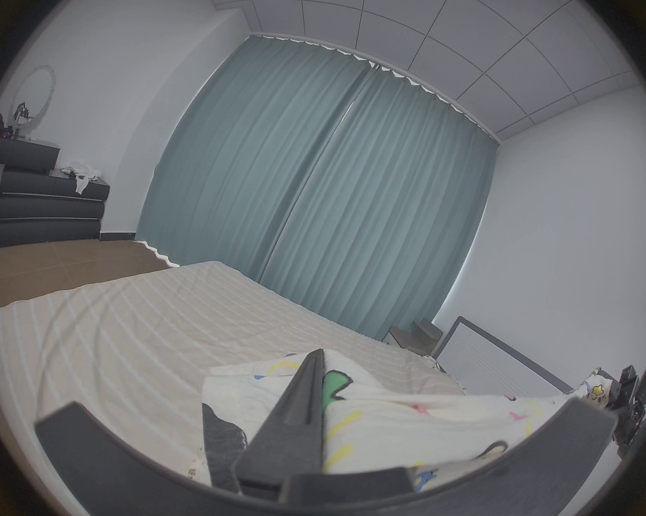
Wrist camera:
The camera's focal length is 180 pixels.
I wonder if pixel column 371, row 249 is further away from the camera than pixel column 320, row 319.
yes
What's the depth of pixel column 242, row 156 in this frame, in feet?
The depth at pixel column 242, row 156 is 4.7 feet.
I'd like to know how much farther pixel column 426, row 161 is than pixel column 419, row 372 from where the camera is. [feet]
Along the depth axis, pixel column 426, row 161 lies beyond pixel column 419, row 372 by 1.7 feet.
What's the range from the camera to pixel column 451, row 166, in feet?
Pixel column 451, row 166 has a depth from the camera of 4.6 feet.
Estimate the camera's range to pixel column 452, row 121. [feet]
From the lens, pixel column 452, row 121 is about 4.4 feet away.
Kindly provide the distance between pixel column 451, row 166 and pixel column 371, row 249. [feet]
The actual distance between pixel column 451, row 166 and pixel column 371, row 249 is close to 3.9 feet.
